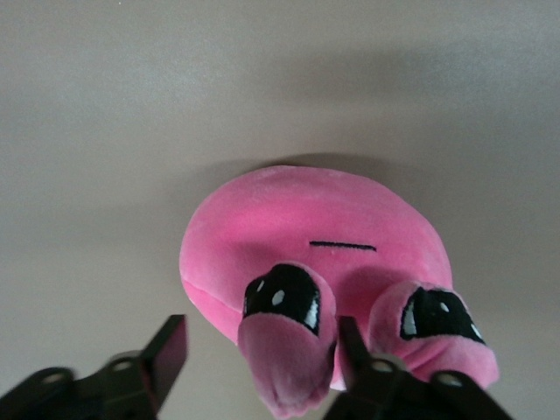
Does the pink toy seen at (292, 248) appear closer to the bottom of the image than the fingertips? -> no
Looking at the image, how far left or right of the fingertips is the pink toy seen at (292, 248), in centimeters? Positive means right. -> 1.5
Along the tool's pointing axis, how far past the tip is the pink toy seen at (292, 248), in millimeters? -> 11
